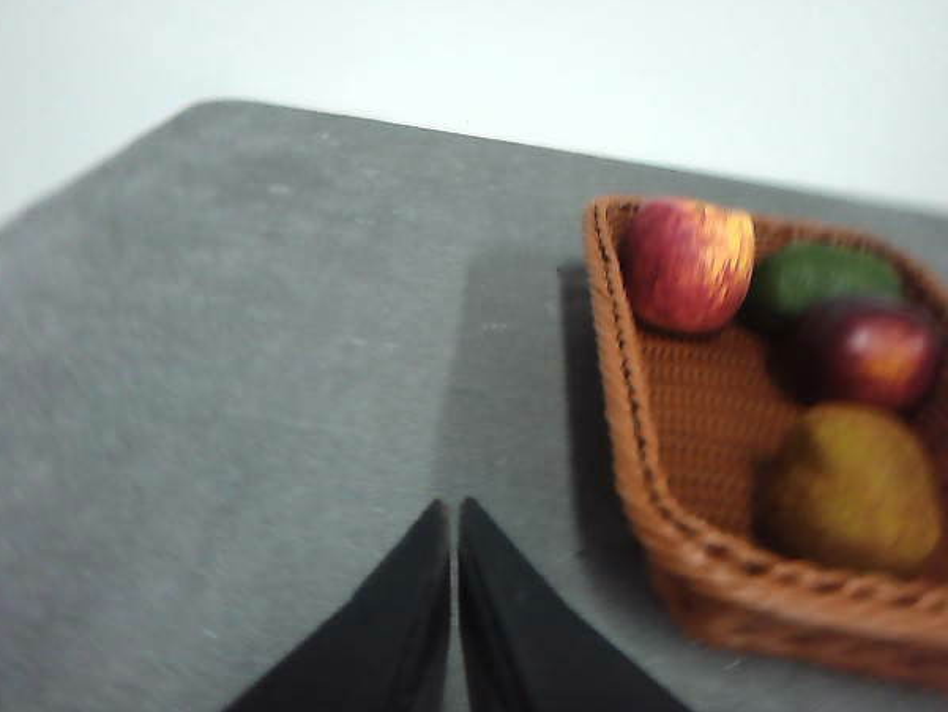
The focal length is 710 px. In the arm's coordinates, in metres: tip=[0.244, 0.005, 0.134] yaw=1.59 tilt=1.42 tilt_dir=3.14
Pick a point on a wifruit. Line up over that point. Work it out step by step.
Wifruit: at (857, 491)
Where the gripper would land: below the picture
Gap right in the picture ~ 0.148 m
Gap up in the picture ~ 0.100 m
Picture right, in the arm's axes = (cos(yaw), sin(yaw)) = (cos(1.59), sin(1.59)) = (-0.019, 1.000)
Picture up, in the arm's axes = (-sin(yaw), cos(yaw)) = (-1.000, -0.019)
Move = gap right * picture right + gap up * picture up = 0.148 * (-0.019, 1.000) + 0.100 * (-1.000, -0.019) = (-0.103, 0.146) m
New position = tip + move = (0.244, 0.005) + (-0.103, 0.146) = (0.141, 0.151) m
Length of the move = sqrt((-0.103)**2 + 0.146**2) = 0.179 m
Already lined up (within 0.02 m)? 0.179 >= 0.02, so no
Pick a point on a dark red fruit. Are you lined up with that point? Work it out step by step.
Dark red fruit: at (873, 352)
Where the gripper would land: below the picture
Gap right in the picture ~ 0.197 m
Gap up in the picture ~ 0.191 m
Picture right, in the arm's axes = (cos(yaw), sin(yaw)) = (cos(1.59), sin(1.59)) = (-0.019, 1.000)
Picture up, in the arm's axes = (-sin(yaw), cos(yaw)) = (-1.000, -0.019)
Move = gap right * picture right + gap up * picture up = 0.197 * (-0.019, 1.000) + 0.191 * (-1.000, -0.019) = (-0.195, 0.193) m
New position = tip + move = (0.244, 0.005) + (-0.195, 0.193) = (0.049, 0.198) m
Length of the move = sqrt((-0.195)**2 + 0.193**2) = 0.274 m
Lined up (within 0.02 m)? 0.274 >= 0.02, so no
